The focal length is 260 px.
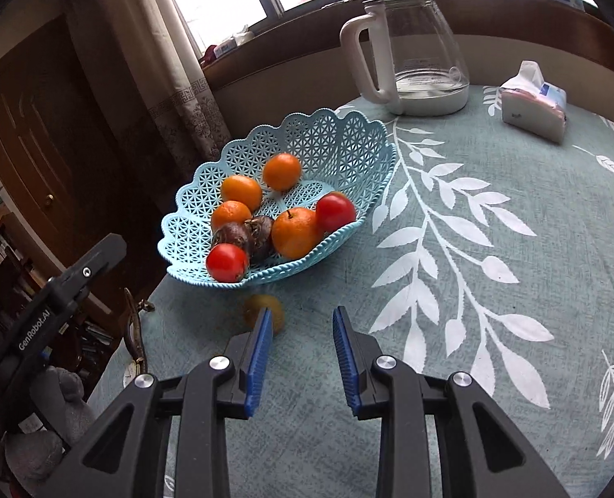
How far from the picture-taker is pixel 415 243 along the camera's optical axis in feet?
0.571

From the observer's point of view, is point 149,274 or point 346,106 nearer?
point 346,106

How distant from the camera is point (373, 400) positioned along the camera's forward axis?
0.213 ft

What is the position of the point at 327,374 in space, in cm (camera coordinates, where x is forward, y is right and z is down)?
(13.5, 1.2, 7.3)

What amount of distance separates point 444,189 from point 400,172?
4.9 centimetres

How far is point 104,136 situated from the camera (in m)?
1.070

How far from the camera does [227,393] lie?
0.067 metres

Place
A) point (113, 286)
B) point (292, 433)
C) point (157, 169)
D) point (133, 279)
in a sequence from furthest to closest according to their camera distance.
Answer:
point (133, 279)
point (113, 286)
point (157, 169)
point (292, 433)

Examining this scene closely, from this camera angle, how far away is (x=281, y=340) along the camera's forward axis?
160 mm

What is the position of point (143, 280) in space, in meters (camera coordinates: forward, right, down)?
(1.563, -1.179, 0.229)

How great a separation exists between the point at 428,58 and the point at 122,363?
20.71 inches

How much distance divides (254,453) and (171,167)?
4.334 feet

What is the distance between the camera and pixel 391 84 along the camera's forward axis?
287 millimetres

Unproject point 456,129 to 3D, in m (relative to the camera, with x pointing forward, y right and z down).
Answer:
(0.249, 0.184, -0.146)

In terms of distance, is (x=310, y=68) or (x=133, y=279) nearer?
(x=310, y=68)

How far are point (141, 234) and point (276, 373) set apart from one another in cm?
173.5

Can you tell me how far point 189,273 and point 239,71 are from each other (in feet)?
2.613

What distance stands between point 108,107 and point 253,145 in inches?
53.47

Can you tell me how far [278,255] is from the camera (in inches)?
8.44

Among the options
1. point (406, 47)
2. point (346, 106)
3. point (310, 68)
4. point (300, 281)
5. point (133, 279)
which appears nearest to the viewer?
point (300, 281)

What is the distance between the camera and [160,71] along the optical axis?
658mm

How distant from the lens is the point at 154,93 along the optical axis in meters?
0.736

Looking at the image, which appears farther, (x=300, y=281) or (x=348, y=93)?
(x=348, y=93)
